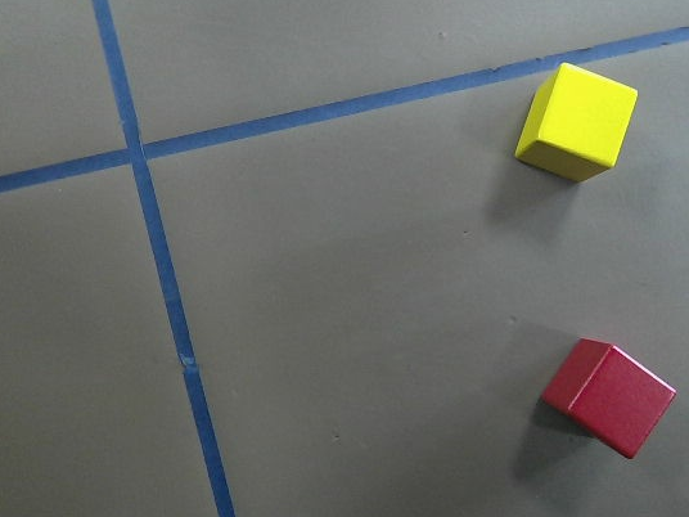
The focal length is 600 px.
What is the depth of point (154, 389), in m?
0.369
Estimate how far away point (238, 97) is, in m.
0.378
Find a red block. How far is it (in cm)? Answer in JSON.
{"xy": [603, 387], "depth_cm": 34.4}
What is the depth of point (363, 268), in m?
0.382
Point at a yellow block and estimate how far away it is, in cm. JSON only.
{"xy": [580, 111], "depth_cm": 34.6}
